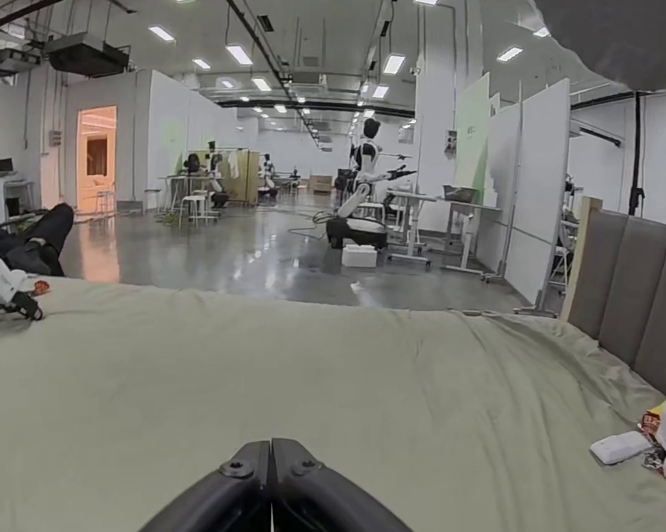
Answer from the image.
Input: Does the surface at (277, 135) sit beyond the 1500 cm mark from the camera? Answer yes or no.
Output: No
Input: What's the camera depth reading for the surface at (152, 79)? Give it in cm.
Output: 568.2
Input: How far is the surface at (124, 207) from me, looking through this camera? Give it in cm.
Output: 611.8
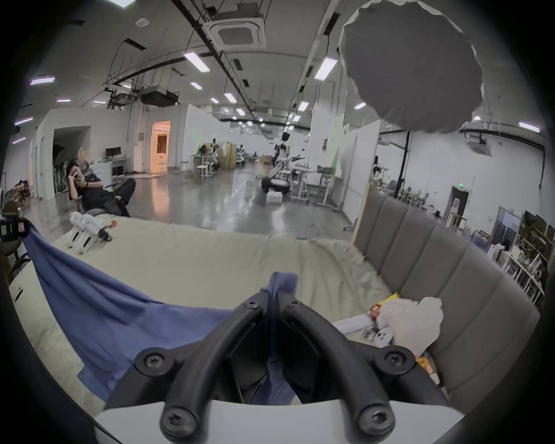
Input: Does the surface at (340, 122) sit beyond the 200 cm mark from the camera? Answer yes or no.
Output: Yes
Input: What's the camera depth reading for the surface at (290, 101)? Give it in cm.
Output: 604.4
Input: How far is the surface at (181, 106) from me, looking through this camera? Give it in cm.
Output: 484.4
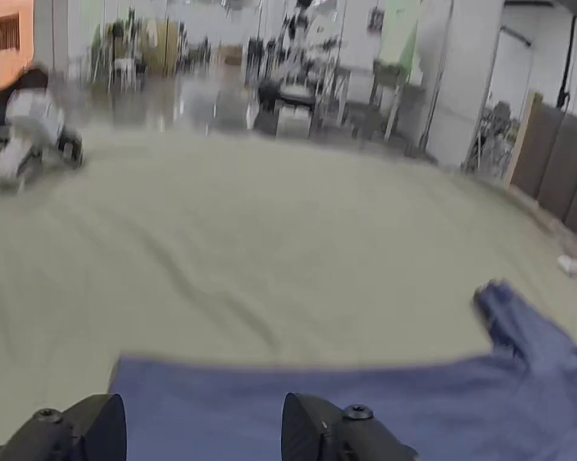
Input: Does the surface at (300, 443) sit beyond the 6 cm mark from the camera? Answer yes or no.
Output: Yes
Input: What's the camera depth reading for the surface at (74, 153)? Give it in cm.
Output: 64.5
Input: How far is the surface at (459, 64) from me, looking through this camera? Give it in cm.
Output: 277.6
